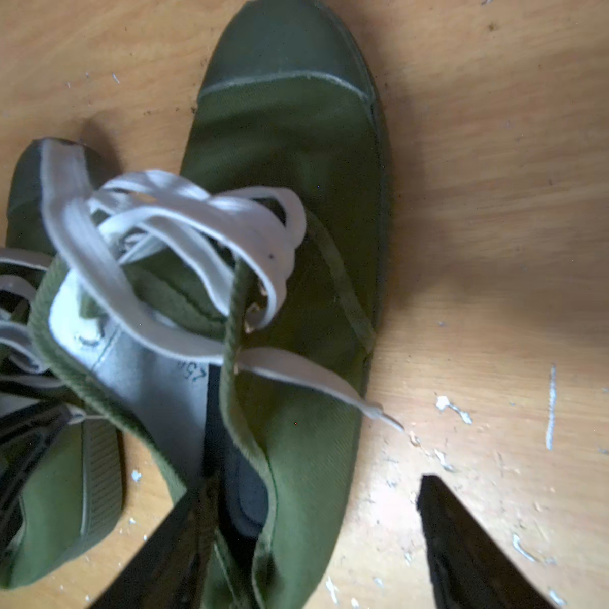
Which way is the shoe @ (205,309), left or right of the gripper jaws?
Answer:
Going by the photo, left.
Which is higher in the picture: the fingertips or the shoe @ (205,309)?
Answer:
The shoe @ (205,309) is higher in the picture.
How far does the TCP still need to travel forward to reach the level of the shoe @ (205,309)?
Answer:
Approximately 3.0 centimeters.
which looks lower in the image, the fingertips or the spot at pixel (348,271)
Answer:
The fingertips are lower in the image.
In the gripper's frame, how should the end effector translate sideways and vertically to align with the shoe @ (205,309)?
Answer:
It's 3.1 centimeters to the left and 3.9 centimeters up in the gripper's frame.
